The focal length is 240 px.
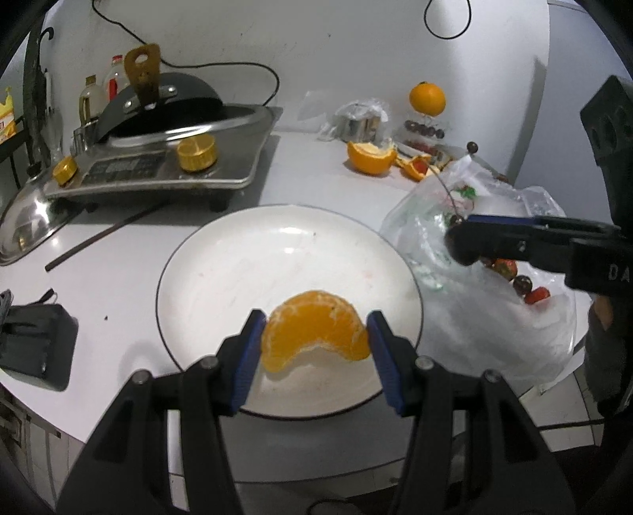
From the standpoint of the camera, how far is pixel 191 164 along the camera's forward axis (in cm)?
18.6

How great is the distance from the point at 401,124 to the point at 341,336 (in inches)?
24.11

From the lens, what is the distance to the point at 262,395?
0.374 feet

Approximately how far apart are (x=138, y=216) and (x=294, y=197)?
0.208 metres

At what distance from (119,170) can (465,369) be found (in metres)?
0.385

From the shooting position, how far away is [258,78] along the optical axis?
1.621 ft

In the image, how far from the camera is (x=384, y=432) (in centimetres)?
11.5

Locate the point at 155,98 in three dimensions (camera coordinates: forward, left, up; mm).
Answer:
(226, 219, 216)

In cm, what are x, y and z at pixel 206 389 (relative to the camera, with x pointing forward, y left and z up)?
(6.1, 3.3, -4.1)

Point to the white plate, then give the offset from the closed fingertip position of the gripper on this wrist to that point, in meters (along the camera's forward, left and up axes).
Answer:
[221, 268], offset (0.058, 0.076, 0.024)

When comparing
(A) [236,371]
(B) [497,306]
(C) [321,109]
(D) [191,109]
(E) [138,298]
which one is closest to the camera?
(A) [236,371]

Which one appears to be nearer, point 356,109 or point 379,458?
point 379,458

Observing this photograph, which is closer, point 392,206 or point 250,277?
point 250,277

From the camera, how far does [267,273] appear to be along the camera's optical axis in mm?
195

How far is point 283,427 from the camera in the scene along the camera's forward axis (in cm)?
11.4

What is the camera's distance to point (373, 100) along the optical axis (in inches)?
19.44

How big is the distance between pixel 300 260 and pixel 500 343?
0.206 metres

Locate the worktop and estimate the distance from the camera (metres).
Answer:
(118, 268), 0.181 metres

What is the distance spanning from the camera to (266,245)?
216mm
